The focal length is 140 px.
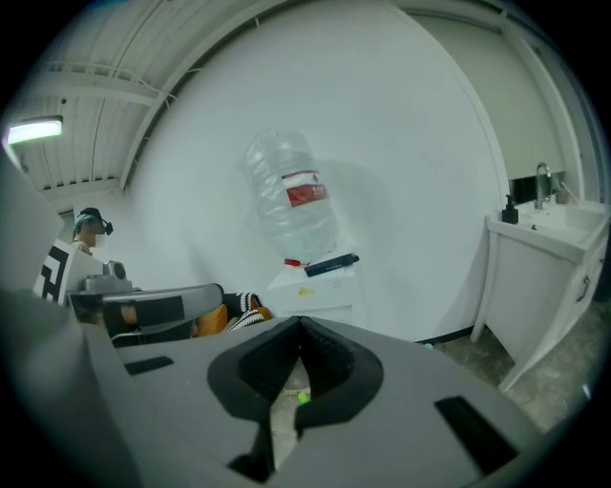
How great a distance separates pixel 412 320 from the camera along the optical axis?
665mm

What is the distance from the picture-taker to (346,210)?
0.634 m

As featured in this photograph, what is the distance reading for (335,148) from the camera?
1.880 feet

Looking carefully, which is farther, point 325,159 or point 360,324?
point 325,159

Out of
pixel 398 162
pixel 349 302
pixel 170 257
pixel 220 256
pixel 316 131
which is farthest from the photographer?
pixel 170 257

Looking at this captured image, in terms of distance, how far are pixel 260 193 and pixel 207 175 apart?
2.393 feet

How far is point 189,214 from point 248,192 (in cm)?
66.3

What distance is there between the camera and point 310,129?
1.900 ft

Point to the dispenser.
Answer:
(511,211)

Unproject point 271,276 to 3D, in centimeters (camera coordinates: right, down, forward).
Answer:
(-20.4, 20.6, 87.4)

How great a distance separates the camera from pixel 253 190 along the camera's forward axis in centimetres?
45.4

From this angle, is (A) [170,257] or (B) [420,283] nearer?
(B) [420,283]

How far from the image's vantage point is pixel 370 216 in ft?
1.993

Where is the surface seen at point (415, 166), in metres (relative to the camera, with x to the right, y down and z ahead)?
(0.483, -0.338, 0.487)

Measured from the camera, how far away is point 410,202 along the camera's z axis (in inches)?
21.10

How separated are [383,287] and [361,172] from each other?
0.569m

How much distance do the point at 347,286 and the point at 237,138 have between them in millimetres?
967

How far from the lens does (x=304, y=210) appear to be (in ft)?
1.362
